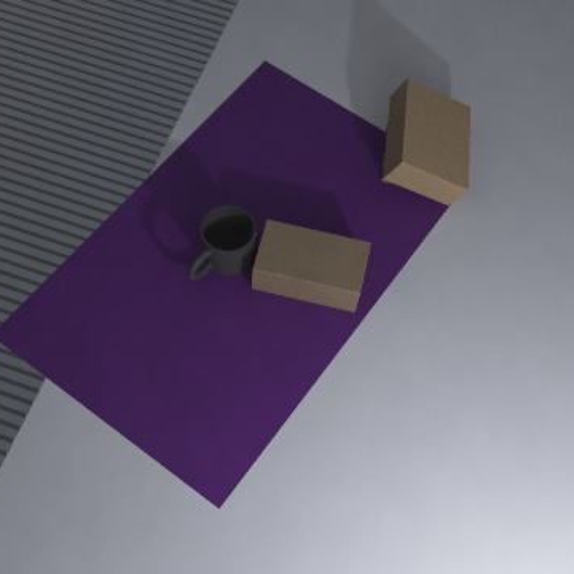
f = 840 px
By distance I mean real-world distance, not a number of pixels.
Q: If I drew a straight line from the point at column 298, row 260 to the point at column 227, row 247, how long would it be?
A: 4.4 inches
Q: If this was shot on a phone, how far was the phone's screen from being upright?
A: 62°
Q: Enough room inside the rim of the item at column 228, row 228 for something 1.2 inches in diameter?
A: Yes
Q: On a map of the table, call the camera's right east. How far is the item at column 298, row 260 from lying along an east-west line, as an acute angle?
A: 13°
